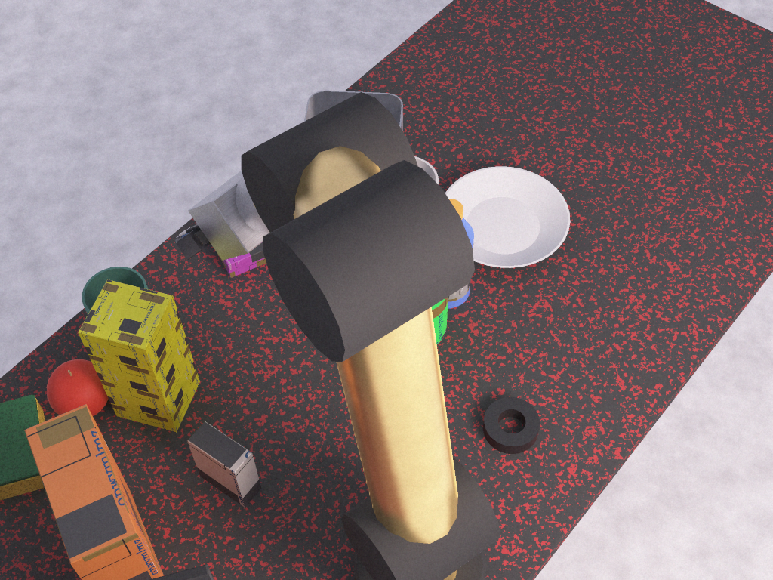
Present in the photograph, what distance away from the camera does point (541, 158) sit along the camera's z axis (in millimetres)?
1494

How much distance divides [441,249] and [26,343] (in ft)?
5.440

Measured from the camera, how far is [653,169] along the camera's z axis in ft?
4.848

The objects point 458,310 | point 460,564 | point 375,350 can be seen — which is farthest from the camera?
point 458,310

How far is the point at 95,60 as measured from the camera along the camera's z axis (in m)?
2.699

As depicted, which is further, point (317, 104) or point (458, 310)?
point (317, 104)

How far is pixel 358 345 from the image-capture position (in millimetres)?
754

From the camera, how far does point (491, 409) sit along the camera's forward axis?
1241mm

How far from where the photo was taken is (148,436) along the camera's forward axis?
1249 mm

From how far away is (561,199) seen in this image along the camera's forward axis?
141.8 cm

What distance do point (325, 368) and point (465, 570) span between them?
0.315 metres

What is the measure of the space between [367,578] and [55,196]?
1605 mm

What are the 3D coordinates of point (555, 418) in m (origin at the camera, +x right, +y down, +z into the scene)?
(0.199, 0.152, 1.254)

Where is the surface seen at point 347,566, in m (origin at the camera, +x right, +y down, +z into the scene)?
(-0.042, 0.300, 1.154)

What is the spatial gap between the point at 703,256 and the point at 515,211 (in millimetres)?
252

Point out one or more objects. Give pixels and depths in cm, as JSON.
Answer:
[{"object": "box", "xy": [90, 500], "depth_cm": 98.4}]

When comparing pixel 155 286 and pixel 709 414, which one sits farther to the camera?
pixel 709 414

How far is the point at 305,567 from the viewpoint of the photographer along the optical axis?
115.4 cm
